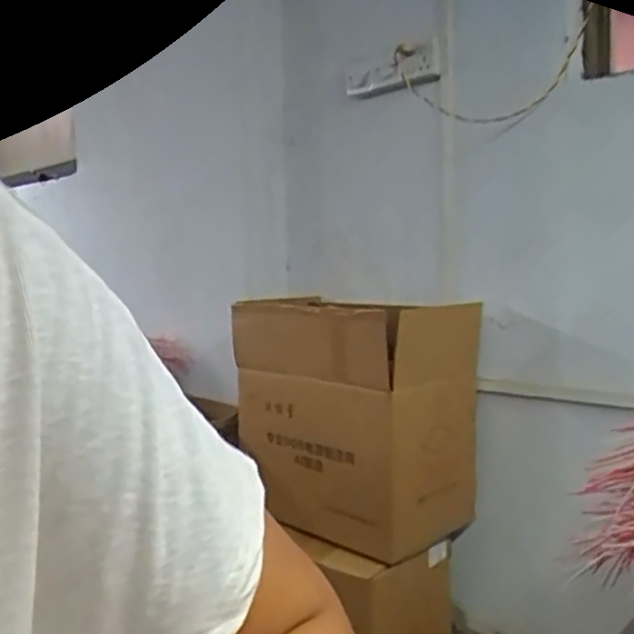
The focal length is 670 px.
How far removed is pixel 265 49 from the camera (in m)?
1.813

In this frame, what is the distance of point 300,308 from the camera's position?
1.381 m

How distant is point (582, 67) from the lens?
1440 mm

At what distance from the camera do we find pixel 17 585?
0.222 meters

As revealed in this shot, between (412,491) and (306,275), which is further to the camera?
(306,275)

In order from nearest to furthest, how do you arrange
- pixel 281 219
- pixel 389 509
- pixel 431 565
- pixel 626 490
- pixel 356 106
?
pixel 626 490 < pixel 389 509 < pixel 431 565 < pixel 356 106 < pixel 281 219

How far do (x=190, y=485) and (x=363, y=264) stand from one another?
1.454 meters

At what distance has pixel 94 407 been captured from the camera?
245 millimetres

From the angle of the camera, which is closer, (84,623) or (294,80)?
(84,623)

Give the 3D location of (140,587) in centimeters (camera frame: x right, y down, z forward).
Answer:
(-6.9, 10.5, 26.2)

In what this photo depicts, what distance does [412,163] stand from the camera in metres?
1.595

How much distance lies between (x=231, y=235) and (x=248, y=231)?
2.05 inches

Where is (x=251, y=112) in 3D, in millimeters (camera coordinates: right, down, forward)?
(-181, -562, 1849)

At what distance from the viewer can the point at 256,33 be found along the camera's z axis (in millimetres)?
1801

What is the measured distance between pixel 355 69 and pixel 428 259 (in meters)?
0.511

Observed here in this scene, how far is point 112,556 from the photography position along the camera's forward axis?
0.835 feet

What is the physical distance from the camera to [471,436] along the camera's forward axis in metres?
1.549

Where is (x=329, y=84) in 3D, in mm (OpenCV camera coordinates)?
(32, -601, 1740)

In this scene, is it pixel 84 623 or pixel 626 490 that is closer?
pixel 84 623

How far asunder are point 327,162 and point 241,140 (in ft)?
0.856

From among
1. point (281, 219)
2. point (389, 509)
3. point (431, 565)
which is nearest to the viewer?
point (389, 509)

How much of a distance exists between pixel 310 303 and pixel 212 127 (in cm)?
73.4

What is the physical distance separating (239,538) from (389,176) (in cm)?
143.7
